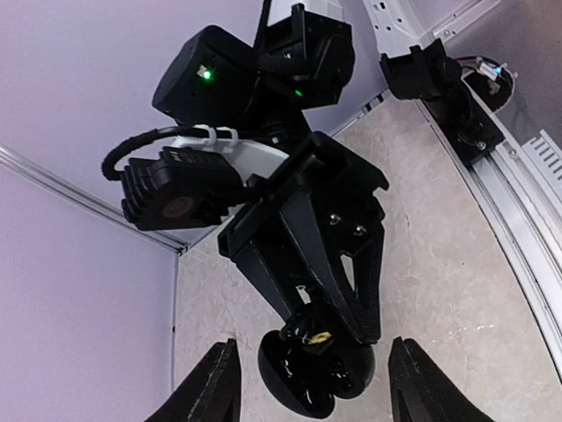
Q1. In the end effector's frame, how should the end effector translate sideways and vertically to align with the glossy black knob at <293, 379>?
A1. Left 0.8 centimetres and down 5.1 centimetres

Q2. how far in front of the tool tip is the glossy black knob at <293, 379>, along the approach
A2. Approximately 2.4 centimetres

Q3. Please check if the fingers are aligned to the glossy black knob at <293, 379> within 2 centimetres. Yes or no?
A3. No

